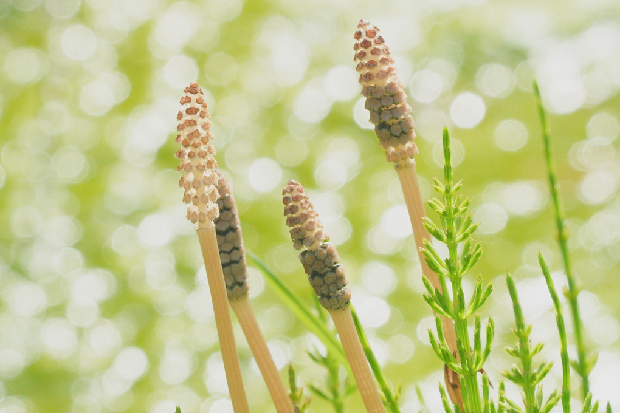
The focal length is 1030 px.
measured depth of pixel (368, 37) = 21.1 centimetres
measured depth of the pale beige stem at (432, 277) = 22.3 centimetres
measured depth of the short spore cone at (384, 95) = 21.1 centimetres
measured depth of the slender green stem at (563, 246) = 19.5 centimetres
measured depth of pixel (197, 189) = 20.1 centimetres
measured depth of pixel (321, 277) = 20.4 centimetres
